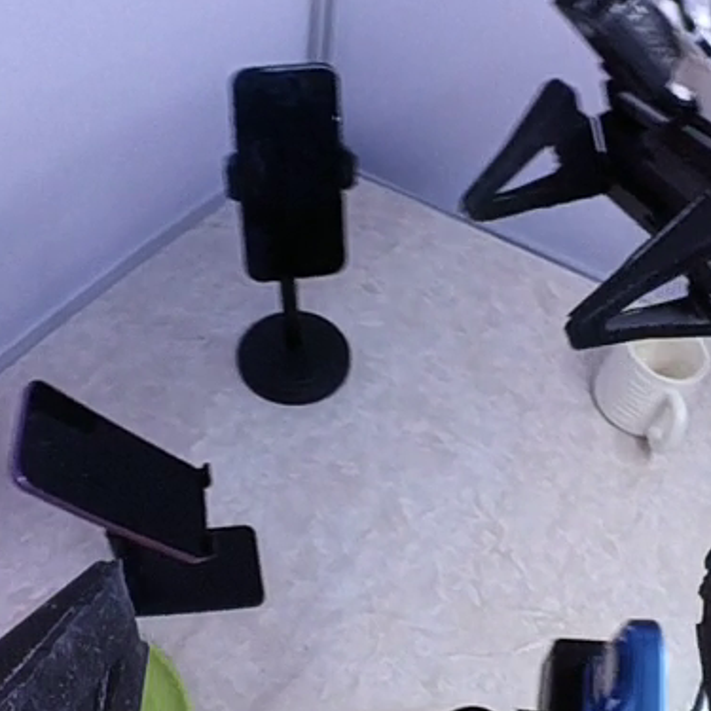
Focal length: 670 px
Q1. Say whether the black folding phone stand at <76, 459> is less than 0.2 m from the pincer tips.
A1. no

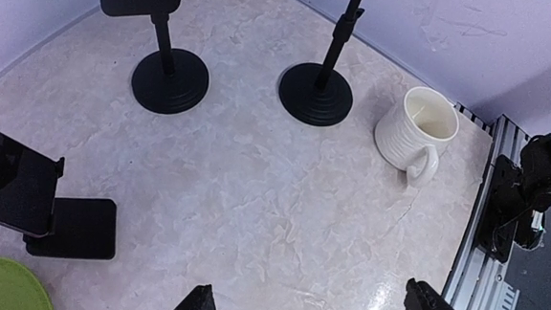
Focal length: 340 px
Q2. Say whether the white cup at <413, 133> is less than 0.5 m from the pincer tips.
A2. yes

